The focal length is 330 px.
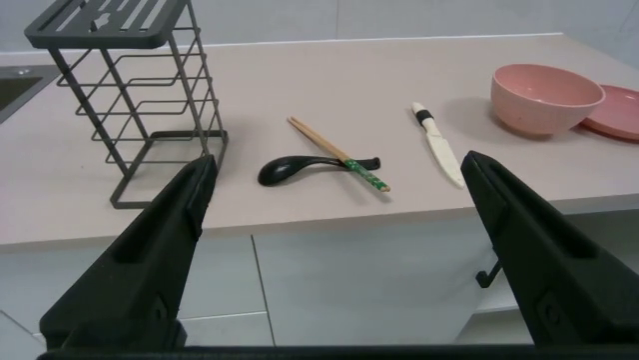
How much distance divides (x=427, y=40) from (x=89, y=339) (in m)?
0.940

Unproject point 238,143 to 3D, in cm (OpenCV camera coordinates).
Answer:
(-12.0, -6.3, 49.3)

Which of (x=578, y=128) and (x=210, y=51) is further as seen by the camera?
(x=210, y=51)

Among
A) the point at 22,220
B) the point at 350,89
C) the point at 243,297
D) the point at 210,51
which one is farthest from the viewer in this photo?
the point at 210,51

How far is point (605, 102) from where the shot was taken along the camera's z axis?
590mm

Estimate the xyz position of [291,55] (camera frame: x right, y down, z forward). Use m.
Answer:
(-0.062, -0.302, 0.761)

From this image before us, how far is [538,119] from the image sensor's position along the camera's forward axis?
0.466m

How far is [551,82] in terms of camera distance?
536 mm

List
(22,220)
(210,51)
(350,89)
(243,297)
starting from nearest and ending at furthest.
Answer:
(22,220) < (243,297) < (350,89) < (210,51)

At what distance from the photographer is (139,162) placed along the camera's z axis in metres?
0.451

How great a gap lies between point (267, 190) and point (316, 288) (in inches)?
7.30

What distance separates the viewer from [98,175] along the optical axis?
17.41 inches

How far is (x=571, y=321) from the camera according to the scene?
7.3cm

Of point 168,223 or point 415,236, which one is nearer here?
point 168,223

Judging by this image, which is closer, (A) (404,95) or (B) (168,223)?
(B) (168,223)

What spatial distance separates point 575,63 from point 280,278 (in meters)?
0.819

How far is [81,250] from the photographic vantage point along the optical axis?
391 millimetres

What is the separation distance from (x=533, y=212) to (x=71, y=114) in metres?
0.685

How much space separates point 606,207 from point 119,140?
0.675 m

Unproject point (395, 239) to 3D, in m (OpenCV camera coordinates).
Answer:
(0.104, 0.072, 0.437)

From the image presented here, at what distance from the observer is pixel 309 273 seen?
0.472 meters

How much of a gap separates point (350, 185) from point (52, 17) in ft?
1.147

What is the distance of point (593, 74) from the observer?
0.702m
